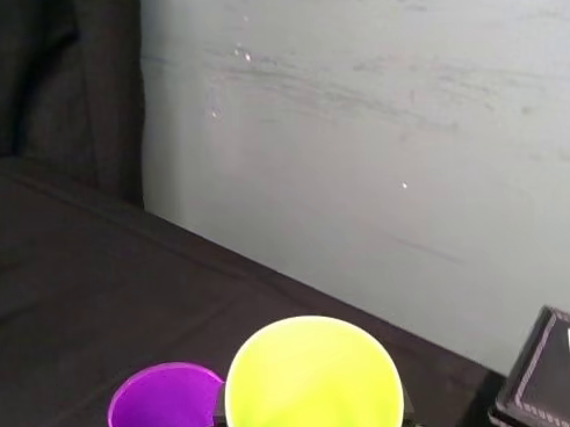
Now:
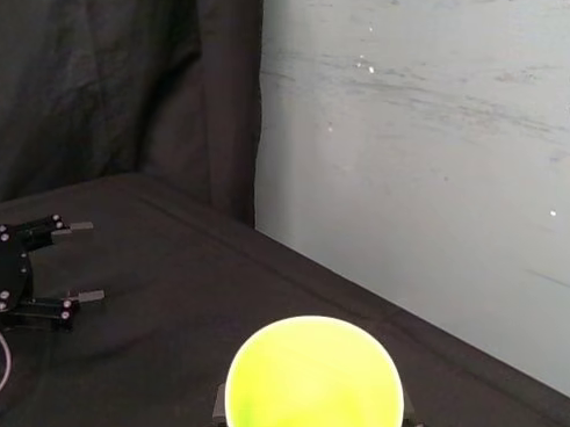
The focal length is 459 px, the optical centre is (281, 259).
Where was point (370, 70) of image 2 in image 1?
[247, 57]
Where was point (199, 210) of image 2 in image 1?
[83, 192]
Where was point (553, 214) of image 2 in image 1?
[404, 185]
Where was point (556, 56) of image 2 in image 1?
[398, 49]
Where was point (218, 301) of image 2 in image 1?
[102, 273]
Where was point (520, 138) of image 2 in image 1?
[375, 121]
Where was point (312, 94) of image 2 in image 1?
[195, 80]
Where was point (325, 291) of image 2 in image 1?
[206, 259]
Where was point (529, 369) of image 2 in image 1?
[395, 324]
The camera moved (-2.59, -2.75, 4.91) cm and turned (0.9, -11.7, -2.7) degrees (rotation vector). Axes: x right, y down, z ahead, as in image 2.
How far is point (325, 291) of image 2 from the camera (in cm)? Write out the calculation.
Same point in image 1: (206, 259)
Lens distortion: small
With the camera's turn undone = (206, 259) rotated by (-0.9, 11.7, 2.7) degrees = (300, 265)
Disparity in y = 265 - 291 = -26 px
Pixels from centre = 265 - 259 = 6 px
Depth = (focal length * move down - pixels from centre * move ahead) / disparity = (459 * (-2.75) - 6 * 4.91) / (-26) = (-1262.25 - 29.46) / (-26) = -1291.71 / (-26) = 49.7 cm
